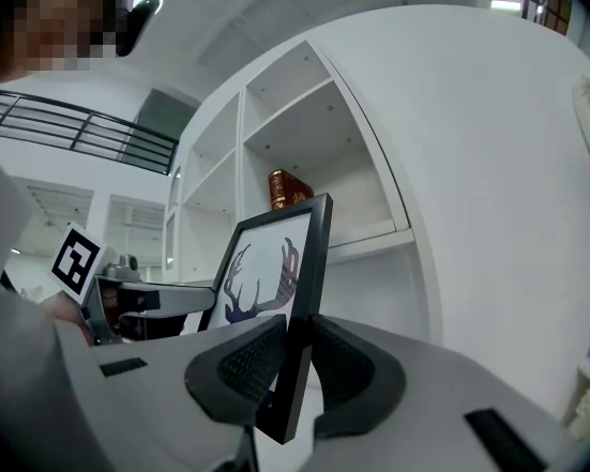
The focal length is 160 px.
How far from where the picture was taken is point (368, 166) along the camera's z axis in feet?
1.383

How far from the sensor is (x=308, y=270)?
0.408 ft

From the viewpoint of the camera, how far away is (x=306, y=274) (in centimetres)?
12.4

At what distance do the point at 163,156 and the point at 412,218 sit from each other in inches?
131.58

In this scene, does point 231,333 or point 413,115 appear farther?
point 413,115

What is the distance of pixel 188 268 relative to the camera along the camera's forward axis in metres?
0.565

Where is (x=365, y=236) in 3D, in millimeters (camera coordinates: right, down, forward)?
(85, 0, 184)

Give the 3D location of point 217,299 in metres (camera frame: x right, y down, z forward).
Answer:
(-0.088, 0.072, 0.168)

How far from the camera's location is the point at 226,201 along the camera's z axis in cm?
66.3

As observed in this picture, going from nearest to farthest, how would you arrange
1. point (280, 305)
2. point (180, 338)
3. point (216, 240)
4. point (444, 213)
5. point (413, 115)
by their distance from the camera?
point (180, 338) < point (280, 305) < point (444, 213) < point (413, 115) < point (216, 240)

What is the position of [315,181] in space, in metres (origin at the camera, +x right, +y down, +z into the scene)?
(0.068, -0.184, 0.522)

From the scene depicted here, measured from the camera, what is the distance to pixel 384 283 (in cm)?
37.3

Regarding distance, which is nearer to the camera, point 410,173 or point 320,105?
point 320,105

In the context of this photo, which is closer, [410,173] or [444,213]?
[444,213]

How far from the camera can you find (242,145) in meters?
0.374

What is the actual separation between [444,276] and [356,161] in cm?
39.0

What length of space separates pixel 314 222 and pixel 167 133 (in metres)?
4.180

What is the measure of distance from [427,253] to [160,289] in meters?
0.275

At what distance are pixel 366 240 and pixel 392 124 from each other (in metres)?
0.413

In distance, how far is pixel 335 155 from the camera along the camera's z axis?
46.6 centimetres

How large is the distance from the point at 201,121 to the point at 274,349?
2.379 metres

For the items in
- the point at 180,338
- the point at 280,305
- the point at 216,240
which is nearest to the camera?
the point at 180,338

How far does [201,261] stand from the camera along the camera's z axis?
61.7cm
